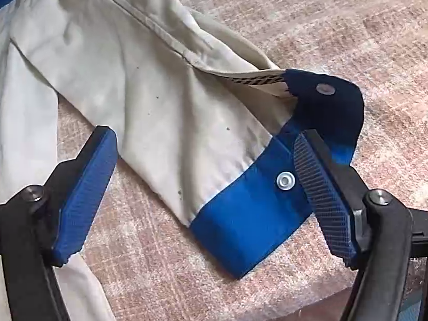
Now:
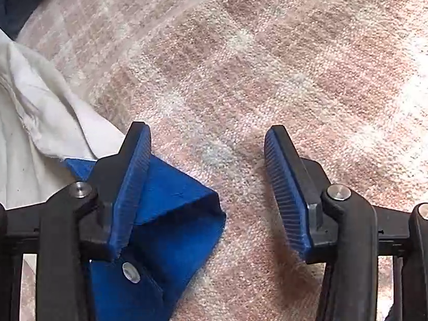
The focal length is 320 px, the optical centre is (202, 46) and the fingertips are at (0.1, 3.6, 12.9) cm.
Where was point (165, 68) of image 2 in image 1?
[321, 48]
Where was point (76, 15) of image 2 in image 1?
out of view
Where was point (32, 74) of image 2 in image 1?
[194, 21]
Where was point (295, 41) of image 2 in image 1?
[403, 54]
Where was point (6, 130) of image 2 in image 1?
[129, 64]
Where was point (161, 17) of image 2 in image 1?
[311, 15]
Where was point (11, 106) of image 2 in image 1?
[151, 43]
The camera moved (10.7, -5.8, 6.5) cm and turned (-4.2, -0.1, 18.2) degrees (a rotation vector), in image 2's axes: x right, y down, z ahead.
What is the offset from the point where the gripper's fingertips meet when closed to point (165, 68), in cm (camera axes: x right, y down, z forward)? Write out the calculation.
In image 1: (321, 48)
Lens distortion: small
Corrected for the turn = (321, 48) rotated by (4.2, 0.1, -18.2) degrees = (313, -13)
Shift in x = 313 − 165 = 148 px
Pixels from centre = 313 − 202 = 111 px
Depth = (focal length × move right − pixels from centre × move ahead) / shift = (320 × 10.7 − 111 × 6.5) / 148 = (3424 − 721.5) / 148 = 2702.5 / 148 = 18.3 cm
Right of the camera = (x − centre x) × depth / focal length = (165 − 202) × 18.3 / 320 = -2.1 cm
Down from the camera = (y − centre y) × depth / focal length = (68 − 46) × 18.3 / 320 = 1.3 cm
Offset = (right, down, depth) − fingertips = (-2.1, 1.3, 18.3) − (0.1, 3.6, 12.9) = (-2.2, -2.3, 5.4) cm
Between the fingers? no
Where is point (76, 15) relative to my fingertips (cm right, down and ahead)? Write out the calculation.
In image 1: out of view, so can't triangulate
Depth by eye ≈ 26.3 cm
Right of the camera ≈ -11.1 cm
Down from the camera ≈ -2.7 cm
Offset = (right, down, depth) − fingertips = (-11.1, -2.7, 26.3) − (0.1, 3.6, 12.9) = (-11.2, -6.3, 13.4) cm
Between the fingers? no
